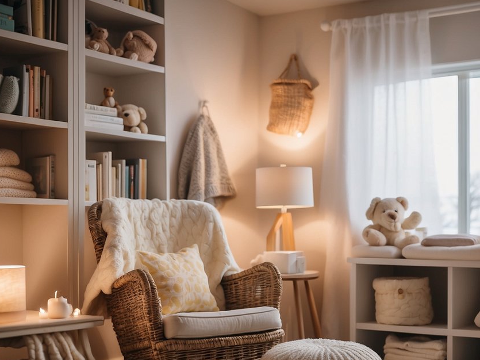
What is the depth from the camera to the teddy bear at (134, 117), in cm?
370.1
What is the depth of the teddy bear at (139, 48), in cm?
369.7
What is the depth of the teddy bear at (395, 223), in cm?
376.6
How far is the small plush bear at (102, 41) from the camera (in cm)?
350.2
